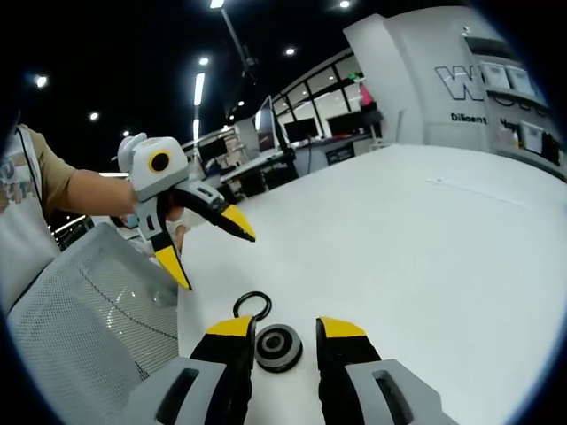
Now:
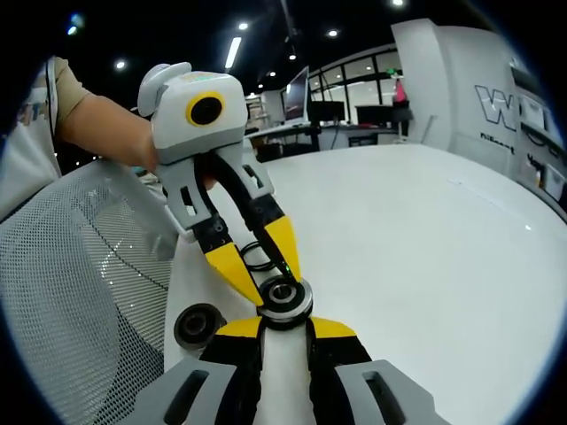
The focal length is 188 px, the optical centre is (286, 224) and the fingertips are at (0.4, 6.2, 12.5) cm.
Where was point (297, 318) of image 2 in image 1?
[288, 365]
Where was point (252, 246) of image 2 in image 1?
[247, 297]
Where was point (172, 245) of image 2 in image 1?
[171, 300]
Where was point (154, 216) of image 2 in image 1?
[150, 272]
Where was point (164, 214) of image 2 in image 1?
[159, 269]
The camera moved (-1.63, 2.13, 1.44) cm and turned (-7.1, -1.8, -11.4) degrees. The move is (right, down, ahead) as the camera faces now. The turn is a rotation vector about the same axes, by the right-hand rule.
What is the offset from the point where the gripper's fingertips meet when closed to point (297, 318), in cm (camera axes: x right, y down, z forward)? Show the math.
In image 1: (288, 365)
Lens distortion: too large to triangulate
Depth ≈ 11.5 cm
Right of the camera ≈ 0.7 cm
Down from the camera ≈ 6.4 cm
Offset = (right, down, depth) - fingertips = (0.7, 6.4, 11.5) - (0.4, 6.2, 12.5) = (0.3, 0.2, -1.0) cm
Between the fingers? yes
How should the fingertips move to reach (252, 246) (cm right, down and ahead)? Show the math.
In image 1: (247, 297)
Lens distortion: too large to triangulate
Depth ≈ 20.7 cm
Right of the camera = (x - centre x) × depth / focal length = (252 - 286) × 20.7 / 188 = -3.7 cm
Down from the camera = (y - centre y) × depth / focal length = (246 - 224) × 20.7 / 188 = 2.4 cm
Offset = (right, down, depth) - fingertips = (-3.7, 2.4, 20.7) - (0.4, 6.2, 12.5) = (-4.1, -3.8, 8.2) cm
Between the fingers? no
